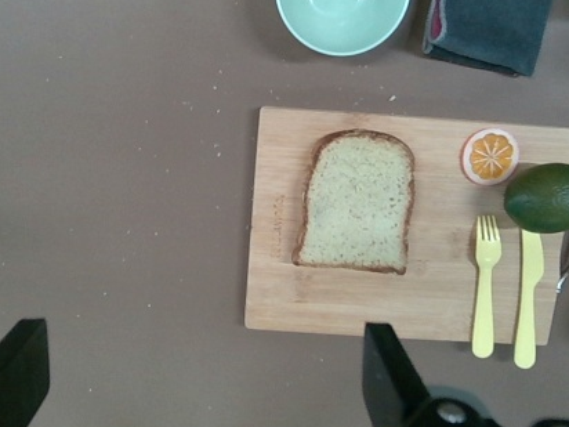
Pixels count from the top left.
**With a close-up lens at one fixed working distance, which of the orange slice at (x=489, y=155) or the bread slice at (x=361, y=176) would take more scanning to image completely?
A. the orange slice
B. the bread slice**
B. the bread slice

**Seen from the camera, does reaching the orange slice at (x=489, y=155) from its left put the hand between the bread slice at (x=361, y=176) and the orange slice at (x=489, y=155)?
A. yes
B. no**
A. yes

**Moving leftward in the image from the orange slice at (x=489, y=155), is the gripper heading toward or away from the bread slice at (x=361, y=176)?
A. toward
B. away from**
A. toward

